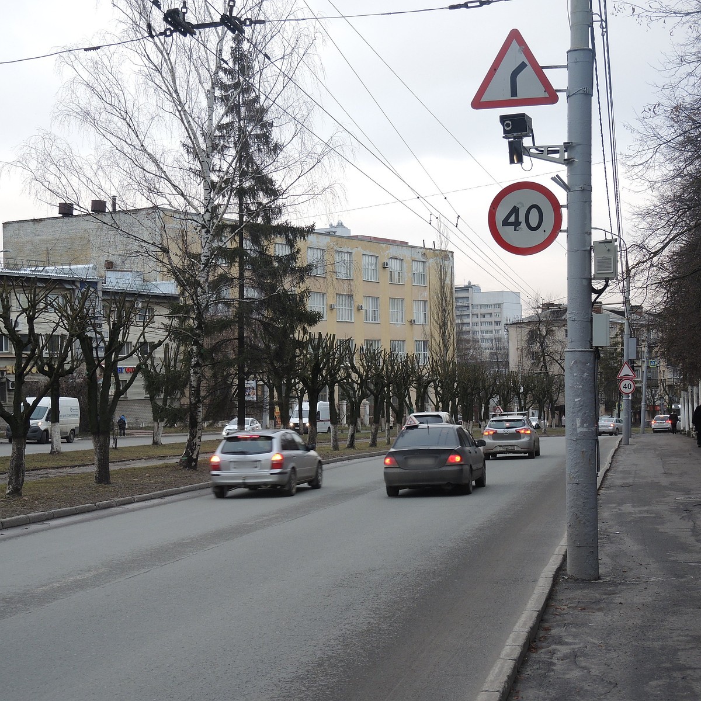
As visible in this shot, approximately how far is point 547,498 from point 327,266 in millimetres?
12741

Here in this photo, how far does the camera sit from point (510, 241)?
8.34 m

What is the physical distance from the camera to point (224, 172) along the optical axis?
2509 cm

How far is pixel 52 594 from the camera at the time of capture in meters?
8.36

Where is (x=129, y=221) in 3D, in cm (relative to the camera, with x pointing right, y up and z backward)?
(-683, 399, -2783)

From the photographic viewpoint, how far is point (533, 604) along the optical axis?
7.01 m

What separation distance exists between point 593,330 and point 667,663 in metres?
3.49

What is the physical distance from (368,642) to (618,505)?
9434mm

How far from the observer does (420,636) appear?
260 inches

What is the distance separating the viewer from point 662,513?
13602 millimetres

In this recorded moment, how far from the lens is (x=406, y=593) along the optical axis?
8203 mm

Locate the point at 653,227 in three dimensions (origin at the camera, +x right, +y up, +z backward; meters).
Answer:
(6.58, 2.67, -19.55)

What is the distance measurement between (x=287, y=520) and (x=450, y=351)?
6448cm

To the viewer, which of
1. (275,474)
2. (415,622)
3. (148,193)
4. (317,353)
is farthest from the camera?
(317,353)

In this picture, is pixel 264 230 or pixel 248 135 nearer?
pixel 248 135

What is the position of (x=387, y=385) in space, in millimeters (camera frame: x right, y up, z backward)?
(1888, -1799, -45875)

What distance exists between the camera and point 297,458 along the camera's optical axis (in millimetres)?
19766

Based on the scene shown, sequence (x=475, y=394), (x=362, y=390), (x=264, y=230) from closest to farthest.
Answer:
(x=264, y=230) → (x=362, y=390) → (x=475, y=394)

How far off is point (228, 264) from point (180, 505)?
45.2 feet

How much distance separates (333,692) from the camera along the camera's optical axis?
5.23 m

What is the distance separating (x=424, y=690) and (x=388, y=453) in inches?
515

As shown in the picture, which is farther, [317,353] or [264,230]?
[317,353]

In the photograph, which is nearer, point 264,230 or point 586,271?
point 586,271
